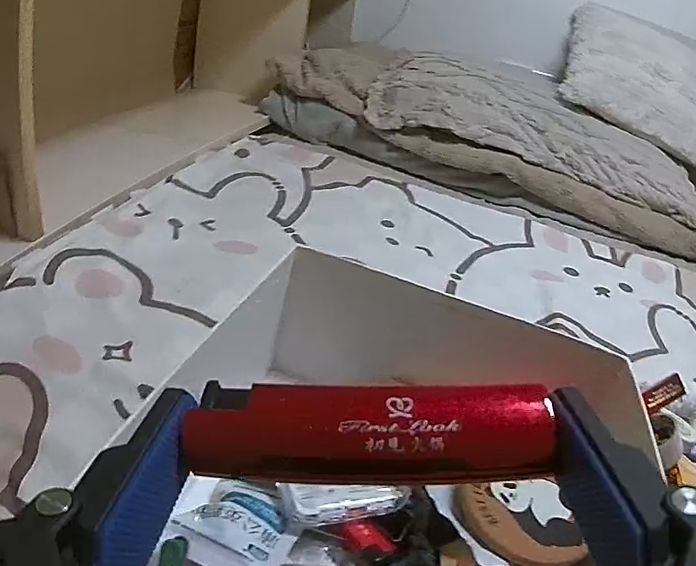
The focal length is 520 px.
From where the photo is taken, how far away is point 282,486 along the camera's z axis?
0.928 feet

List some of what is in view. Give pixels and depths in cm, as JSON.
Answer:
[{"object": "red lighter", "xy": [367, 429], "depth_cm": 10.6}, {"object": "wooden shelf", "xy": [50, 75], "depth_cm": 65.9}, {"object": "bunny-print rug", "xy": [202, 262], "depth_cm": 53.5}, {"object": "white box", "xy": [439, 330], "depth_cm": 37.2}]

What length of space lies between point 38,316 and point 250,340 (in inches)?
8.00

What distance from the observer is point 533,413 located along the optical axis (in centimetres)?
10.5

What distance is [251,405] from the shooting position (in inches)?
4.33

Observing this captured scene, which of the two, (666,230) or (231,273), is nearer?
(231,273)

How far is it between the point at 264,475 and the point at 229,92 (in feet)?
3.488

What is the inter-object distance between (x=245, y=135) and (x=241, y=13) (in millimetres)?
315

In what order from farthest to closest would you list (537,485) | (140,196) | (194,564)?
(140,196), (537,485), (194,564)

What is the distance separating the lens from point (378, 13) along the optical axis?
1211 mm

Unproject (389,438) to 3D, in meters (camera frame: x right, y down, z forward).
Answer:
(0.009, 0.032, 0.105)

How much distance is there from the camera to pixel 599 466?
83 millimetres

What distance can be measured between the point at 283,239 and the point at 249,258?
0.064 metres

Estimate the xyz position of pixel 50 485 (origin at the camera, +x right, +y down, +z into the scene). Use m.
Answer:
(-0.186, 0.127, 0.269)

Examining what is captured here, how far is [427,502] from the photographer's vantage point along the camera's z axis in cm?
28.8

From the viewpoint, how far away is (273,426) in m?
0.107

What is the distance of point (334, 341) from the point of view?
1.301ft

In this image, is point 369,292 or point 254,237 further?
point 254,237
